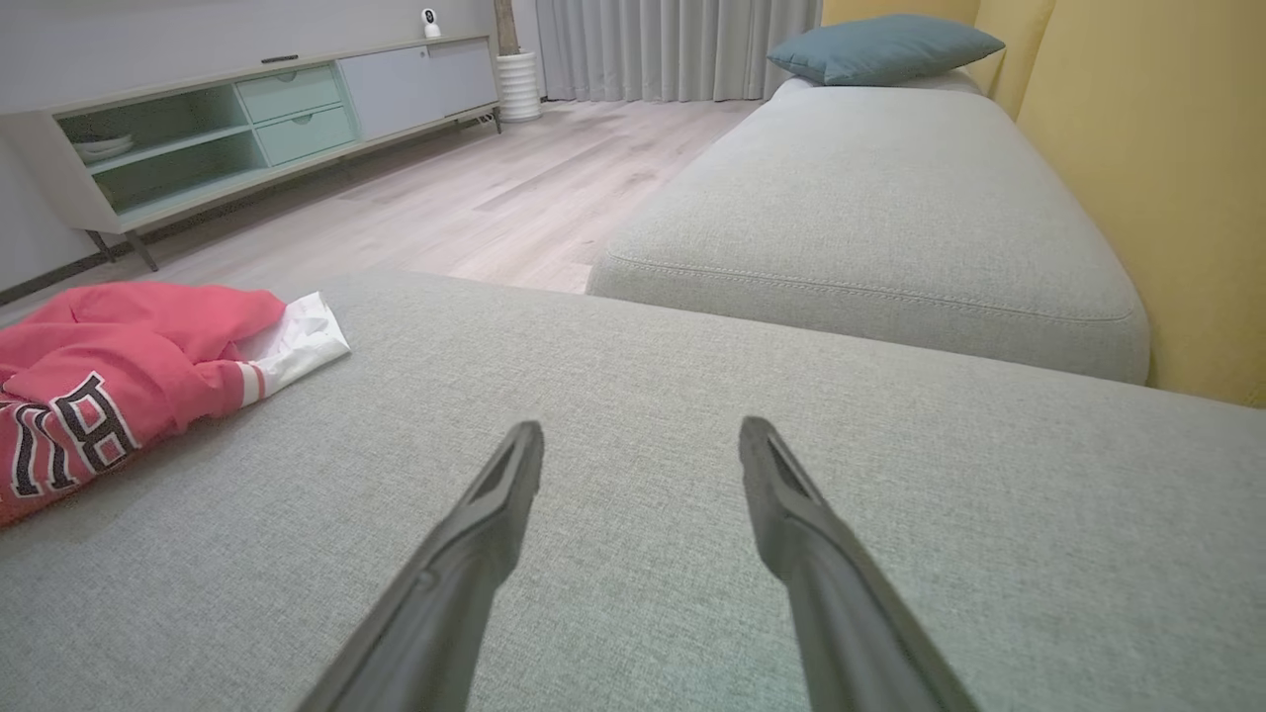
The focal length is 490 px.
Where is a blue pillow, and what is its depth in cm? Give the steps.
Location: (880, 46)
Edge pixels: (778, 66), (993, 36)
Size in pixels = sqrt((993 - 778)^2 + (66 - 36)^2) = 217 px
True size: about 55.4 cm
Depth = focal length * true size / size in pixels = 490 * 55.4 / 217 = 125.1 cm
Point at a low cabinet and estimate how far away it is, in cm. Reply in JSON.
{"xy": [247, 120], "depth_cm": 168.9}
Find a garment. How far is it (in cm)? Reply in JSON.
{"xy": [109, 366], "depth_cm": 24.7}
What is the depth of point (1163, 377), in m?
0.407
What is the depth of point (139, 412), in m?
0.245
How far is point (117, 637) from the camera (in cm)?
18.6
